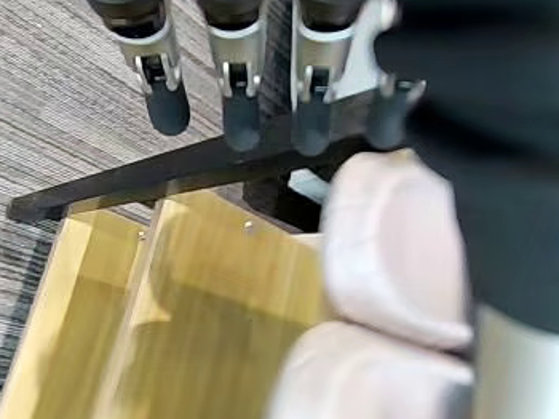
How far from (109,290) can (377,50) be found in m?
0.484

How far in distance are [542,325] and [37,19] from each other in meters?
0.645

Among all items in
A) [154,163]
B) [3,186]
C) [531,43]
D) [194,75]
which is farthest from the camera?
[194,75]

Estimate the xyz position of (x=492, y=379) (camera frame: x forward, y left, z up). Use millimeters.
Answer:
(68, -30, -24)

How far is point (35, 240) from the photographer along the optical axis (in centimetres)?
56.4

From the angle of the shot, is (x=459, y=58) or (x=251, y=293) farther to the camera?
(x=251, y=293)

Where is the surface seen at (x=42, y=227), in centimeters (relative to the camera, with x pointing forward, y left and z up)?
(57.0, 26.1, -2.1)

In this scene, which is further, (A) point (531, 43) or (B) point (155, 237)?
(B) point (155, 237)

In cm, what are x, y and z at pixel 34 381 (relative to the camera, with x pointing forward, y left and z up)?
(46.1, 22.0, -15.6)

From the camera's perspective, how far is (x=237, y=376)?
0.381 m

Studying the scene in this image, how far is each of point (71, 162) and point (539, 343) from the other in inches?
23.86

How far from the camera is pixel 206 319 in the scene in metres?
0.369

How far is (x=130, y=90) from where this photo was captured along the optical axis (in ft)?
2.146

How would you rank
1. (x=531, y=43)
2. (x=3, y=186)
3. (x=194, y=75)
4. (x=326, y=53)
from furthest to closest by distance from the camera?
1. (x=194, y=75)
2. (x=3, y=186)
3. (x=326, y=53)
4. (x=531, y=43)

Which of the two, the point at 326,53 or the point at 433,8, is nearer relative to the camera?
the point at 433,8

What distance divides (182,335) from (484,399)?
30.9 cm

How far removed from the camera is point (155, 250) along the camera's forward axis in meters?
0.350

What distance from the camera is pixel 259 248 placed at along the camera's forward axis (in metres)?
0.403

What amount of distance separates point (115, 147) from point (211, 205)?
0.310 metres

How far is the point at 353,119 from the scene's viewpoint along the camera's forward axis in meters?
0.221

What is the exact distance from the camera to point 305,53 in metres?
0.139

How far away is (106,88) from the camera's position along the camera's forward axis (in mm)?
632
